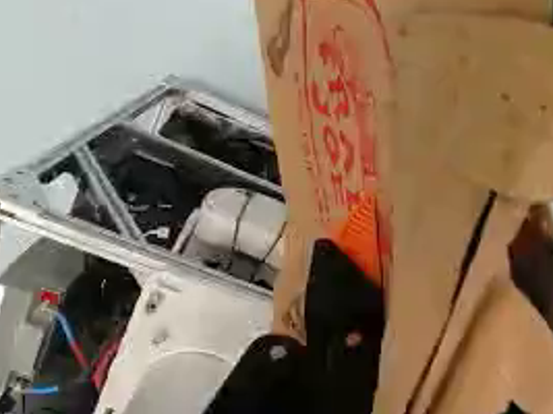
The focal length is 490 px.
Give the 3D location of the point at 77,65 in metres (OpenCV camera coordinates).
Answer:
(-0.390, -0.289, 1.065)

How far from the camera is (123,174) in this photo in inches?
27.03

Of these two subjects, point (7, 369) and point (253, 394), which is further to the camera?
point (7, 369)

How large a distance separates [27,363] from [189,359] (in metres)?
0.32

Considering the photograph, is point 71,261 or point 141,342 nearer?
point 141,342

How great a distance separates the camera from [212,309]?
1.629 feet

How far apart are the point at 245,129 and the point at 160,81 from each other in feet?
0.70

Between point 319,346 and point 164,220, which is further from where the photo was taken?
point 164,220

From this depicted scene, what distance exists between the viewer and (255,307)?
495 millimetres

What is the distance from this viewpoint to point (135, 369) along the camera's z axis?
1.775 feet

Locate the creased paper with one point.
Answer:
[417,125]

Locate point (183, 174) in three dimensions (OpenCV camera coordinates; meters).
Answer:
(-0.125, -0.047, 0.735)

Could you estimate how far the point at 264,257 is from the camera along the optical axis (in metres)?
0.64

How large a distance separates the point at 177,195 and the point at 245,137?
29.2cm

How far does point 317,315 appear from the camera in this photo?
145mm

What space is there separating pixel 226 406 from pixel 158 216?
1.971 feet

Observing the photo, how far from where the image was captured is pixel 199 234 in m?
0.66

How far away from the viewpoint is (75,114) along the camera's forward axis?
1.12 meters
